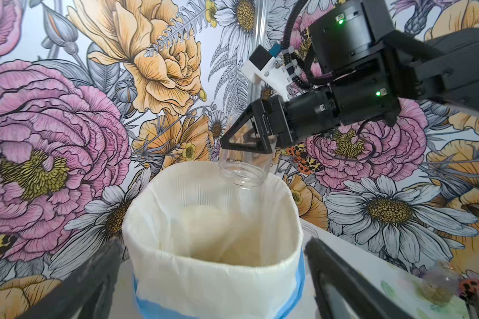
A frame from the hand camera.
1. how much to nudge the hand left or right for the bag located at column 213, row 236
Give it in mm. No need to be exact. Don't use digits.
seven millimetres left
2. How much more forward travel do the fingers need to be level with the bag located at column 213, row 236, in mm? No need to be exact. Don't use digits.
two hundred sixty-five millimetres
